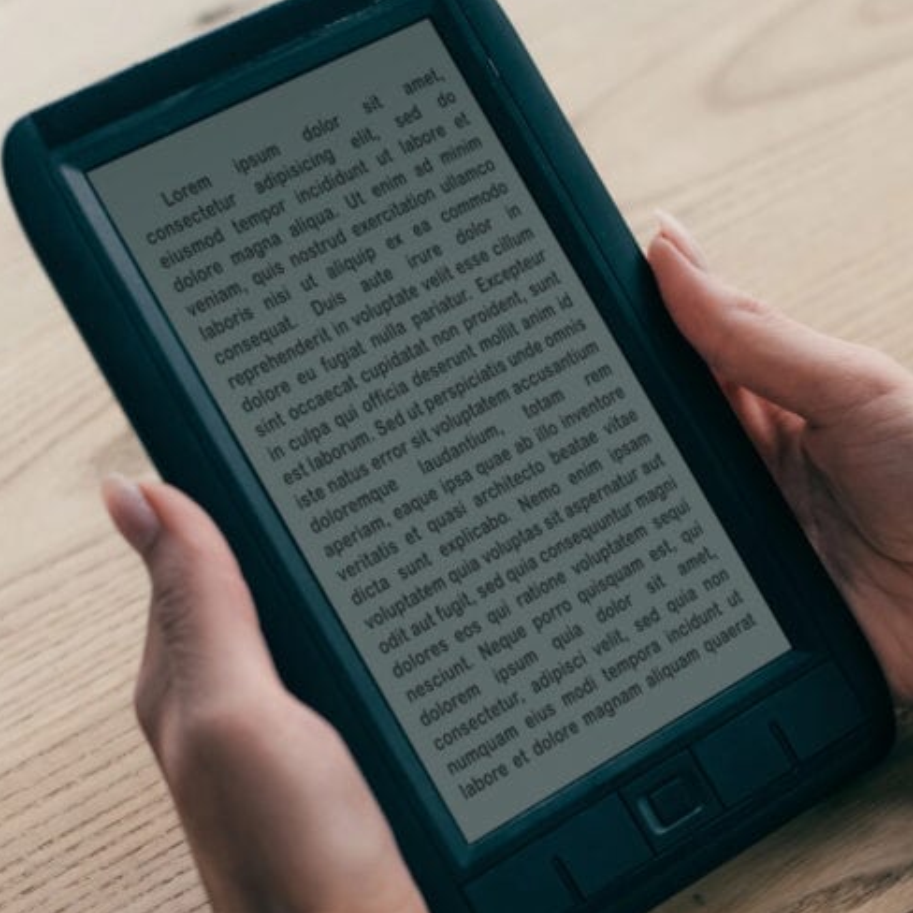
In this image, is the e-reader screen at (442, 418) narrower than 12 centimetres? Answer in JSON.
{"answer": true}

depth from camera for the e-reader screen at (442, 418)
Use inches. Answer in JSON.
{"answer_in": 24.1}

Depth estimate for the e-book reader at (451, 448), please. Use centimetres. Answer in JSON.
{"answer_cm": 61.2}

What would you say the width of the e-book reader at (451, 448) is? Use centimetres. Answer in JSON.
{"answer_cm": 10.4}

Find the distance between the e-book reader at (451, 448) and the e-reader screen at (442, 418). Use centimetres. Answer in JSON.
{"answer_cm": 0.7}

